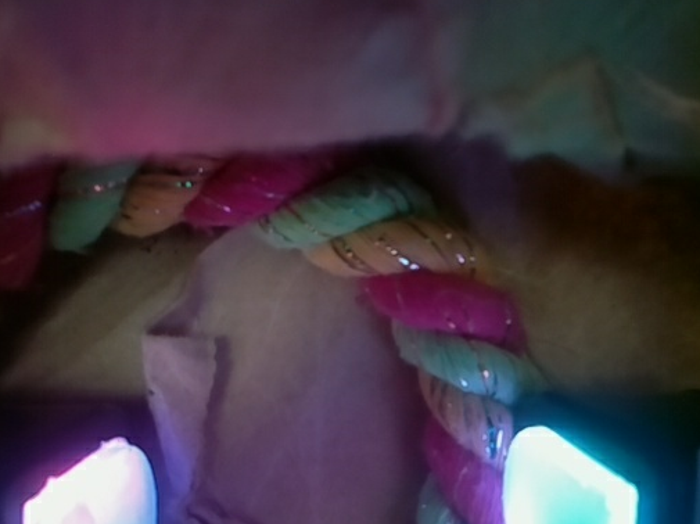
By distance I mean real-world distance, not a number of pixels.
Estimate the distance that separates pixel [365, 268] and pixel [42, 293].
4.9 centimeters
What's the length of the vector from pixel [308, 277] to pixel [435, 411]?
2.7 centimeters
What distance separates pixel [424, 168] from pixel [197, 171]?
3.3 centimeters
Looking at this photo, what's the depth of pixel [424, 168]?
6.9 centimeters
Please report the distance between the lens and pixel [309, 505].
6.4 centimeters
what is distance of pixel [197, 171] to the camera
5.9 centimeters
How far from the camera would you say pixel [42, 293] is?
6.4 centimeters
